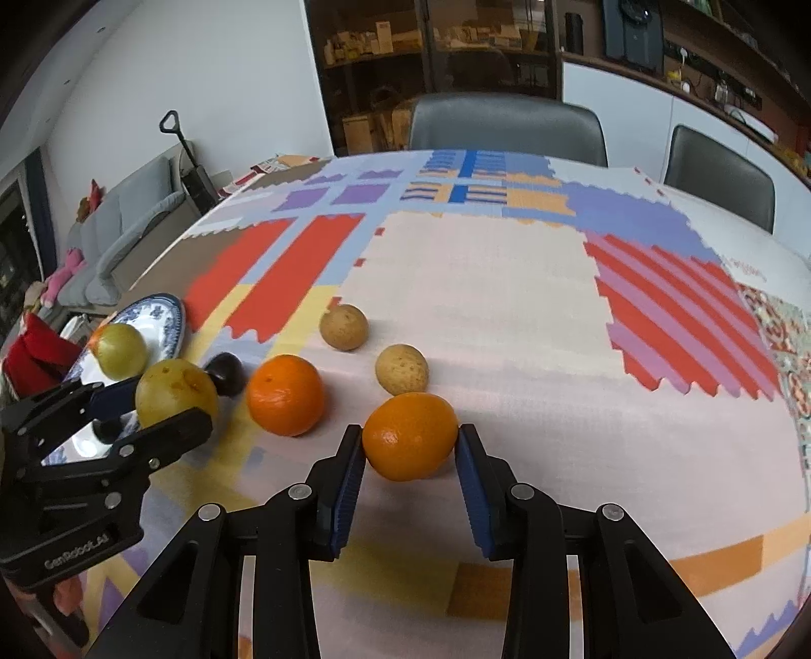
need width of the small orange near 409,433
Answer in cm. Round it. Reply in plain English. The small orange near 409,433 is approximately 4 centimeters in width.
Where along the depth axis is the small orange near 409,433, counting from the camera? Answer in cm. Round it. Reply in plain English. The camera is separated from the small orange near 409,433 by 10 centimeters.
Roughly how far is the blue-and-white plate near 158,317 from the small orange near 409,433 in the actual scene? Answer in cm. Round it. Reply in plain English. The estimated distance from the small orange near 409,433 to the blue-and-white plate near 158,317 is 27 centimeters.
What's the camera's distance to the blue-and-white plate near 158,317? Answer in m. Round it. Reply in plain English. Measured from the camera, the blue-and-white plate near 158,317 is 0.22 meters away.
